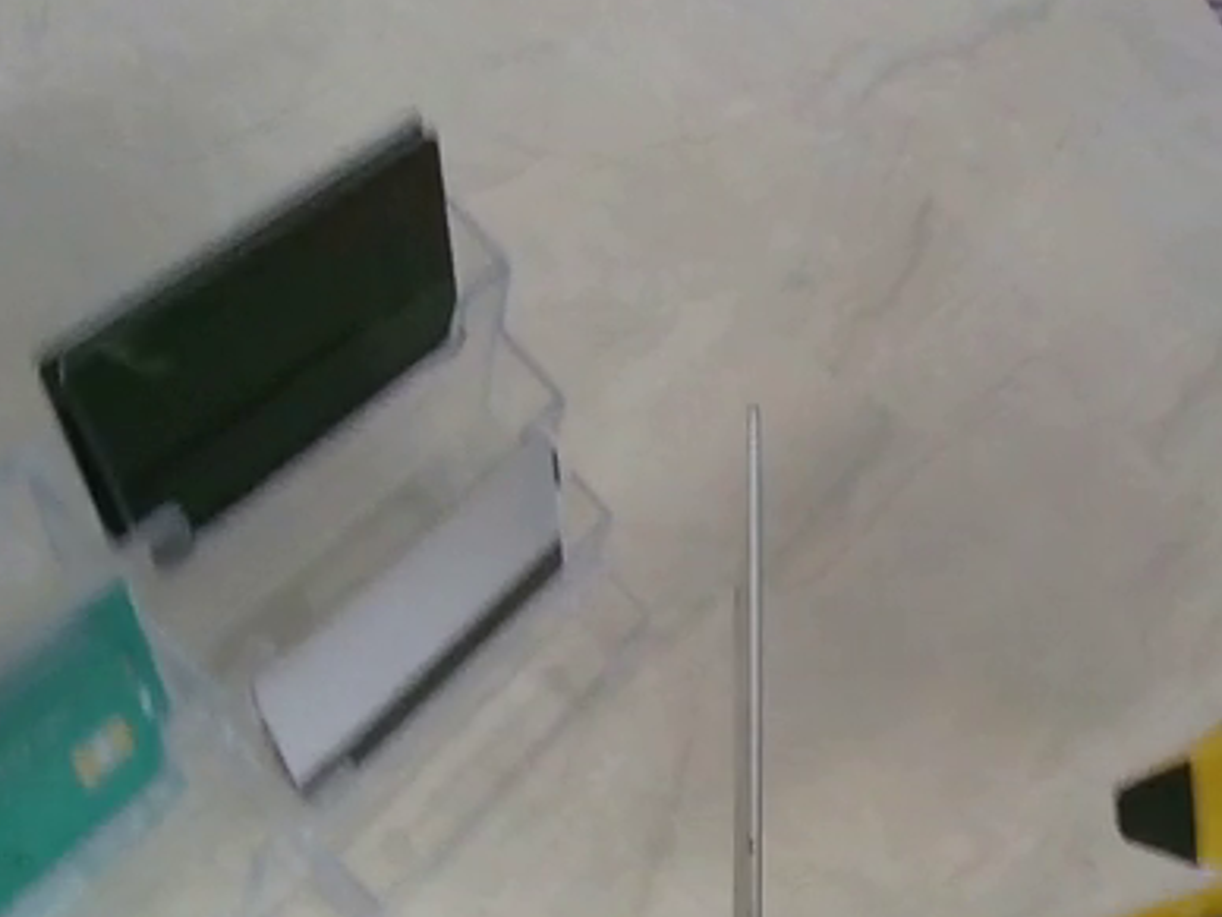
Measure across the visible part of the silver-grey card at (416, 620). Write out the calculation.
Actual size ≈ 8.5 cm
Opposite edges: (275, 745), (559, 495)
Size in the image = √((559 − 275)² + (745 − 495)²) = 378 px
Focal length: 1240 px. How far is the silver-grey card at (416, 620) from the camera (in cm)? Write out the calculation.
Distance = focal length × actual size ÷ size in the image = 1240 × 8.5 ÷ 378 = 27.9 cm
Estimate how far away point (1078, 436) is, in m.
0.452
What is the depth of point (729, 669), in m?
0.359
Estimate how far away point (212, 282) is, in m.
0.204
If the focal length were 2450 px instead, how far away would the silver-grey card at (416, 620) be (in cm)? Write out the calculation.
Distance = focal length × actual size ÷ size in the image = 2450 × 8.5 ÷ 378 = 55.1 cm
